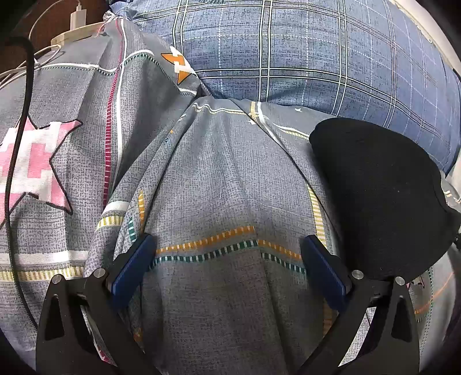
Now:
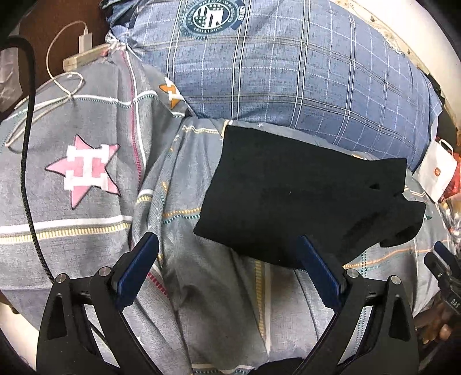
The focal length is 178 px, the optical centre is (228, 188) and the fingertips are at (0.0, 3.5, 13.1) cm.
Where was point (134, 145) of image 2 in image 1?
[108, 123]
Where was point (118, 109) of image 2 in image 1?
[95, 76]
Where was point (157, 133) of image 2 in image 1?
[153, 110]
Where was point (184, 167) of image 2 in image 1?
[190, 160]
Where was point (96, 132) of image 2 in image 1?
[52, 105]
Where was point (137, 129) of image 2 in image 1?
[116, 98]
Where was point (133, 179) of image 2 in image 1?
[95, 180]
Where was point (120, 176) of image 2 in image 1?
[73, 174]
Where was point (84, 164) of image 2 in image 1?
[18, 155]
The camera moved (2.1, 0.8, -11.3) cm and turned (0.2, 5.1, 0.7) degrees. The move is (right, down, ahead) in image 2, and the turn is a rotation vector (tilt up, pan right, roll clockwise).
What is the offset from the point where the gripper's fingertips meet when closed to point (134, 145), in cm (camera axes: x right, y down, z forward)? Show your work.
Match in image 1: (108, 123)
Lens distortion: too large to triangulate
Estimated depth ≈ 22.3 cm
Right of the camera ≈ -13.4 cm
Down from the camera ≈ -6.1 cm
From the fingertips = (right, down, depth) - fingertips = (-13.4, -6.1, 22.3) - (0.0, 3.5, 13.1) = (-13.4, -9.6, 9.2) cm
Between the fingers? no
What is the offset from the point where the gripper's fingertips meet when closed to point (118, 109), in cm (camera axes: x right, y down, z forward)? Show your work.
Match in image 1: (95, 76)
Lens distortion: too large to triangulate
Estimated depth ≈ 22.0 cm
Right of the camera ≈ -17.4 cm
Down from the camera ≈ -12.5 cm
From the fingertips = (right, down, depth) - fingertips = (-17.4, -12.5, 22.0) - (0.0, 3.5, 13.1) = (-17.4, -16.0, 8.9) cm
Between the fingers? no
